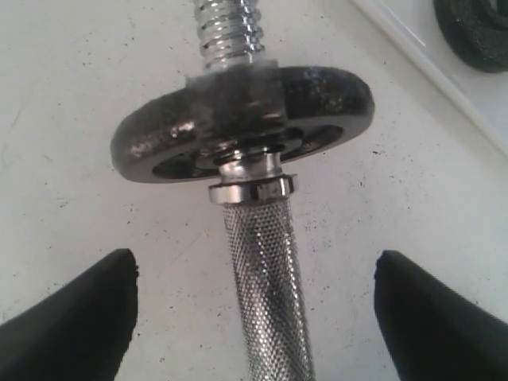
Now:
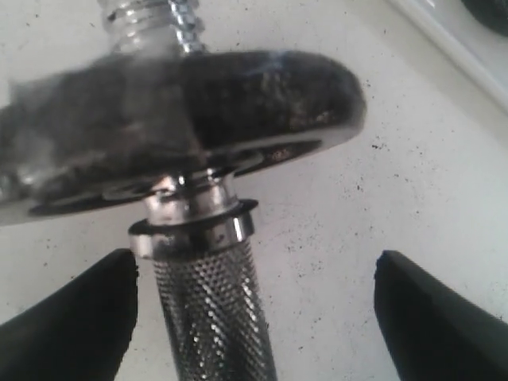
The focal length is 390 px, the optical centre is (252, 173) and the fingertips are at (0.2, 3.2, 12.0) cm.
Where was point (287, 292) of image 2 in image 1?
[303, 262]
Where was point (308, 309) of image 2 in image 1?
[319, 278]
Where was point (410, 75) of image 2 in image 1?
[404, 97]
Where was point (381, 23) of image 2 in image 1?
[382, 56]
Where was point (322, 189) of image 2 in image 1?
[333, 183]
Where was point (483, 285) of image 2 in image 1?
[461, 273]
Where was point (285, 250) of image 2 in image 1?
[303, 229]
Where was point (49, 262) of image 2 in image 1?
[131, 221]
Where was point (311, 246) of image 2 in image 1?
[323, 228]
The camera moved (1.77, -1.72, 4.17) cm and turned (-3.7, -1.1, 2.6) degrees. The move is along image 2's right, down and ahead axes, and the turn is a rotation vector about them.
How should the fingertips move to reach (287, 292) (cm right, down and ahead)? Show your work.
Same point in image 1: (303, 262)
Lens distortion: small
Corrected for the turn = (303, 262) rotated by (3.7, 1.1, -2.6) degrees = (313, 234)
Shift in y = 234 - 292 = -58 px
Pixels from centre = 234 - 173 = 61 px
Depth = (focal length * move down - pixels from centre * move ahead) / shift = (390 * (-1.72) - 61 * 4.17) / (-58) = (-670.8 - 254.37) / (-58) = -925.17 / (-58) = 16.0 cm
Right of the camera = (x - centre x) * depth / focal length = (287 - 252) * 16.0 / 390 = 1.4 cm
Down from the camera = (y - centre y) * depth / focal length = (292 - 173) * 16.0 / 390 = 4.9 cm
Offset = (right, down, depth) - fingertips = (1.4, 4.9, 16.0) - (0.2, 3.2, 12.0) = (1.2, 1.7, 4.0) cm
Between the fingers? no
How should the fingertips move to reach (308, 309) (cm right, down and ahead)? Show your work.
Same point in image 1: (319, 278)
Lens distortion: small
Corrected for the turn = (319, 278) rotated by (3.7, 1.1, -2.6) degrees = (330, 248)
Shift in y = 248 - 309 = -61 px
Pixels from centre = 248 - 173 = 75 px
Depth = (focal length * move down - pixels from centre * move ahead) / shift = (390 * (-1.72) - 75 * 4.17) / (-61) = (-670.8 - 312.75) / (-61) = -983.55 / (-61) = 16.1 cm
Right of the camera = (x - centre x) * depth / focal length = (308 - 252) * 16.1 / 390 = 2.3 cm
Down from the camera = (y - centre y) * depth / focal length = (309 - 173) * 16.1 / 390 = 5.6 cm
Offset = (right, down, depth) - fingertips = (2.3, 5.6, 16.1) - (0.2, 3.2, 12.0) = (2.1, 2.4, 4.1) cm
Between the fingers? no
